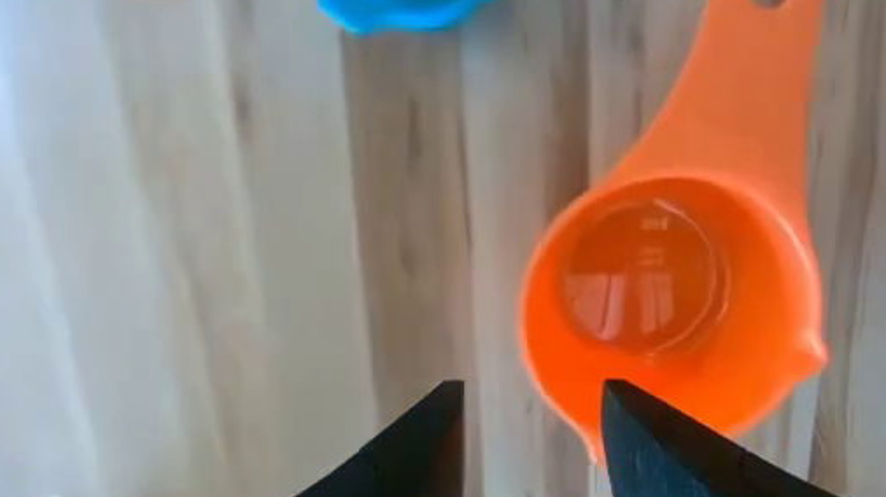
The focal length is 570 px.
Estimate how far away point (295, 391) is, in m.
0.241
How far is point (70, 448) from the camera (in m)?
0.261
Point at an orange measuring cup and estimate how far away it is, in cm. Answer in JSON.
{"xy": [673, 298], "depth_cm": 21.3}
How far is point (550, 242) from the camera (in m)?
0.162
